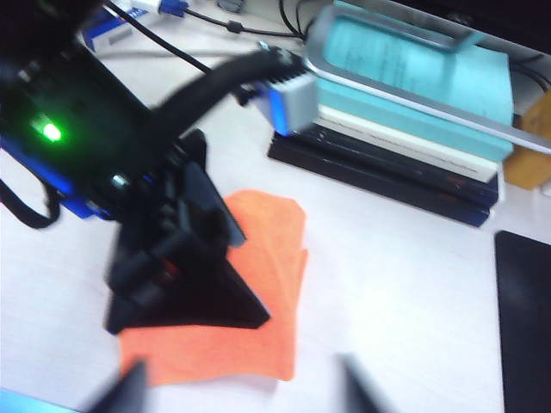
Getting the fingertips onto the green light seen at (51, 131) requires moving 8.8 centimetres to the left, 2.3 centimetres up and 9.0 centimetres forward.
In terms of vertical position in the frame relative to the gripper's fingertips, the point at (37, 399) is further down.
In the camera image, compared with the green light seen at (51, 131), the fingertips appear lower.
